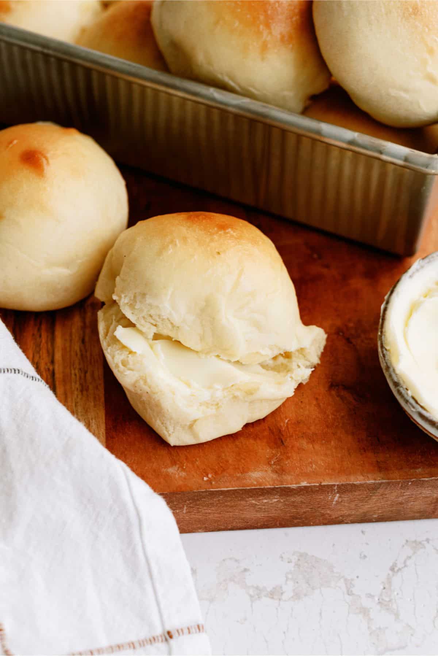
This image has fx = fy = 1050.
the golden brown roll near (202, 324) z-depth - 312 mm
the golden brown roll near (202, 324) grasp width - 68 mm
